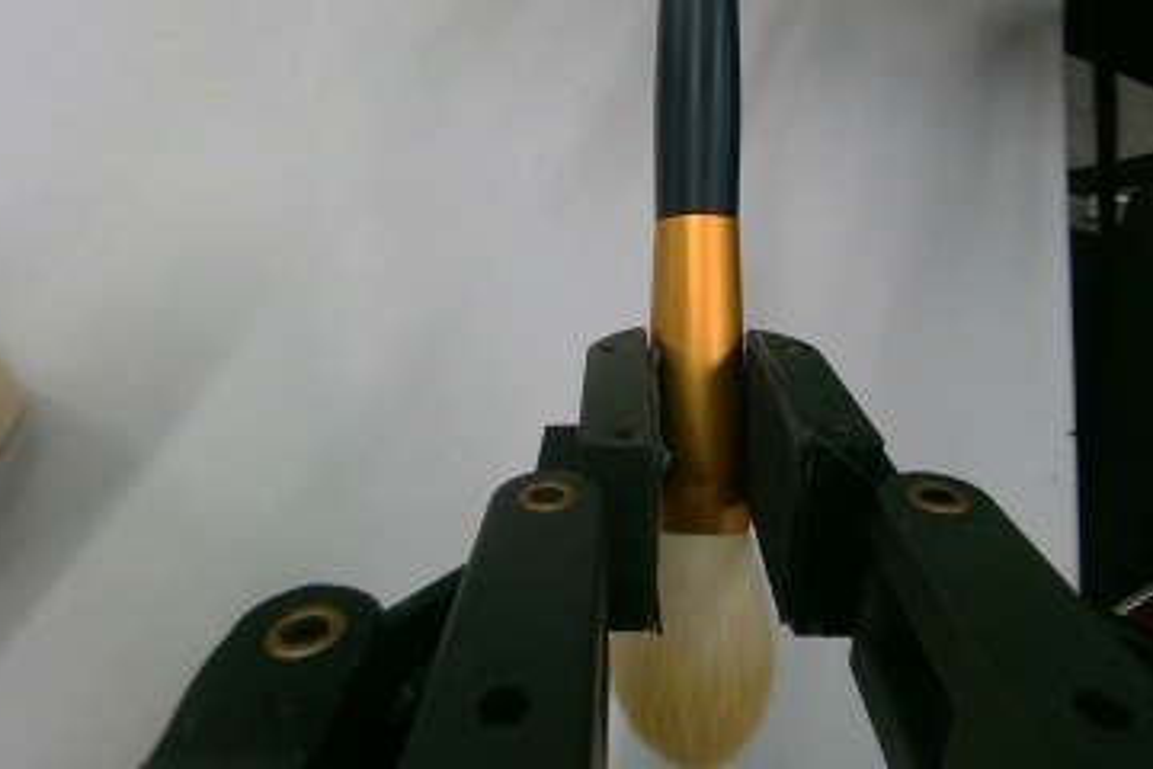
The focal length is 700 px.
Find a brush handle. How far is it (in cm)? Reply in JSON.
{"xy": [696, 33], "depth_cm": 8.9}
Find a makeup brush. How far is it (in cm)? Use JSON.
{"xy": [690, 671], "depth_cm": 9.2}
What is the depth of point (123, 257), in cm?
21.0
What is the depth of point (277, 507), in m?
0.182
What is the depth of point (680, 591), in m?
0.094
